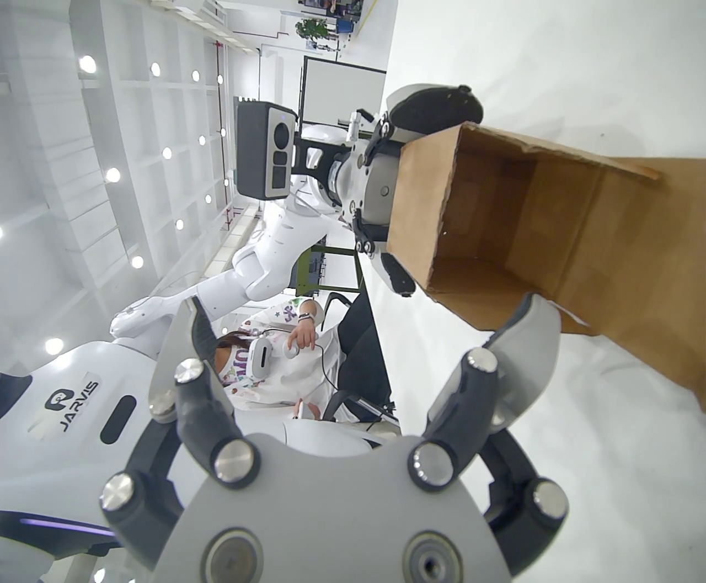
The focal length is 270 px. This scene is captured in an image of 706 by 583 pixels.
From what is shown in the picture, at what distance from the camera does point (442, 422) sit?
0.065 meters

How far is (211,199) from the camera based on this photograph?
593.6 cm

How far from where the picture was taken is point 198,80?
4988mm

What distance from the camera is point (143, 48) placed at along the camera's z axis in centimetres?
366.6

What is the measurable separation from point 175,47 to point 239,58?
135.5 cm

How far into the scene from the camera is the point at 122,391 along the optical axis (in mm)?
358

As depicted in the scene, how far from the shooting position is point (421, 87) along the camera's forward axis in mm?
146

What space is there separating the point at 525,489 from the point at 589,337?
0.103 metres

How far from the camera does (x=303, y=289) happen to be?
1.202 m

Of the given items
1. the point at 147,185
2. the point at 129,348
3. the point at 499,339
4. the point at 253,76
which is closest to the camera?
the point at 499,339

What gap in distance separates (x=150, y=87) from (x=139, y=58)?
40.6cm

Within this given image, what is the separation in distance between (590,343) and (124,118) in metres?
5.506

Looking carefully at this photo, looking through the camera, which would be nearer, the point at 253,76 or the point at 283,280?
the point at 283,280

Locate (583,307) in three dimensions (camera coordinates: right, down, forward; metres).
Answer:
(0.122, 0.018, 0.130)

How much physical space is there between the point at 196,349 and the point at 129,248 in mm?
5547

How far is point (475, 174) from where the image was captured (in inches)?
6.92

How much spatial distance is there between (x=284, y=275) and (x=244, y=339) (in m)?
0.594

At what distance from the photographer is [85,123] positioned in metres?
3.305

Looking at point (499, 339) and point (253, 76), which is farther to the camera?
point (253, 76)

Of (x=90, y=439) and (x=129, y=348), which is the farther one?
(x=129, y=348)

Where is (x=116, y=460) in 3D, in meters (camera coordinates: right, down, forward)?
(-0.306, 0.246, 0.306)

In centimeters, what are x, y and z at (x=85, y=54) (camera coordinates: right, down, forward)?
(-356.4, -291.1, 306.6)

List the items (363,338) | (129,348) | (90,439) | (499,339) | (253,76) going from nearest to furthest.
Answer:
(499,339) → (90,439) → (129,348) → (363,338) → (253,76)
